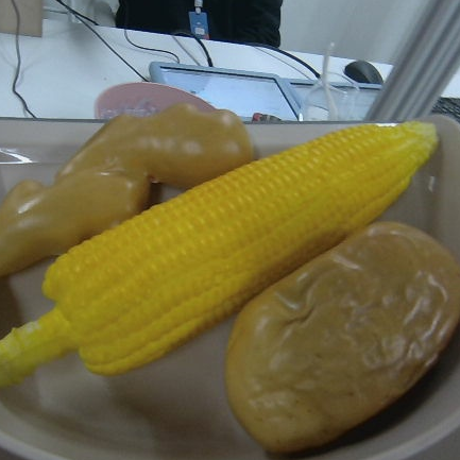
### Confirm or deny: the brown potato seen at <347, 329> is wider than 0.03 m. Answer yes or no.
Yes.

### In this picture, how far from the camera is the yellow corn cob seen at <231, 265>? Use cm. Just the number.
17

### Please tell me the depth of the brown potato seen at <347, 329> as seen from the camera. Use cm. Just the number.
15

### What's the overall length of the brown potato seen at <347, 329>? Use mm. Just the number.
89

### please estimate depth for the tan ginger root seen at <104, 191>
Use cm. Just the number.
20

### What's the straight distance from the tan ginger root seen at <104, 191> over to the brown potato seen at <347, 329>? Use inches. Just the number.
4

